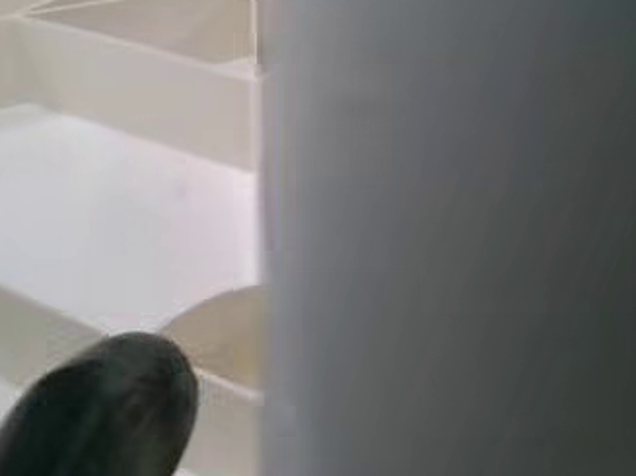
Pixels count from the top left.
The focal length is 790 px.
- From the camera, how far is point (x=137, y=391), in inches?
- approx. 3.2 inches
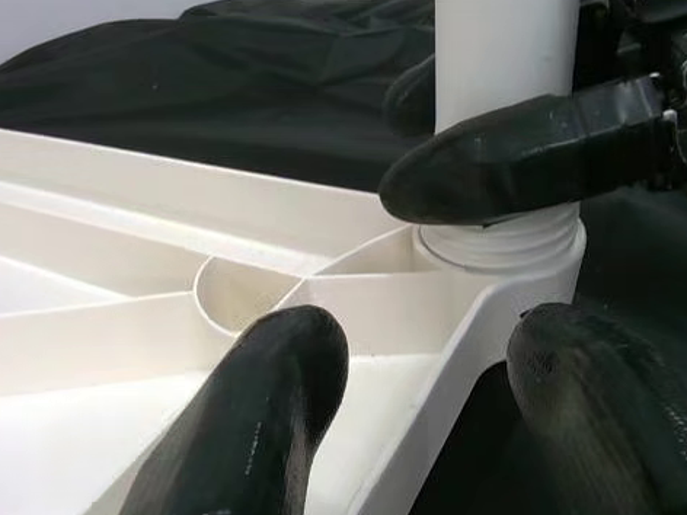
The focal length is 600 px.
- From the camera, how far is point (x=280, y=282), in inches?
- approx. 7.5 inches
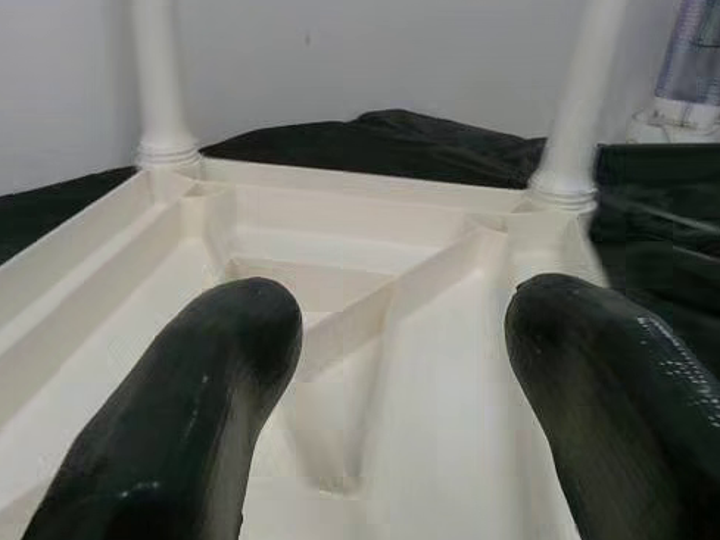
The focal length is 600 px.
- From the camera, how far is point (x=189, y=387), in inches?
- approx. 2.6 inches
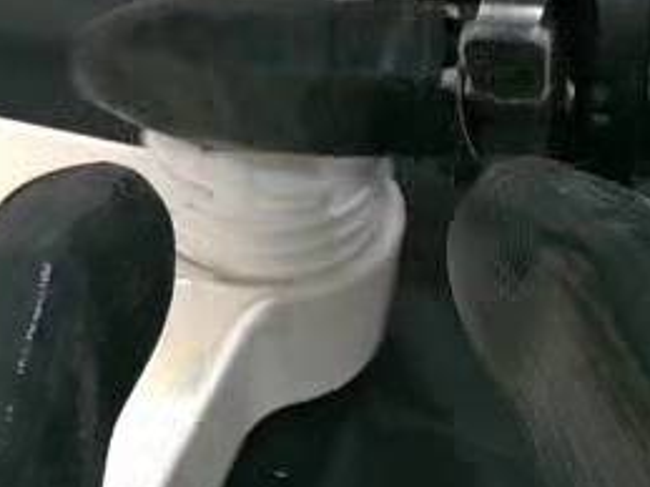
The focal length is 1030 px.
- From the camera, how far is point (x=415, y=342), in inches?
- approx. 9.0 inches
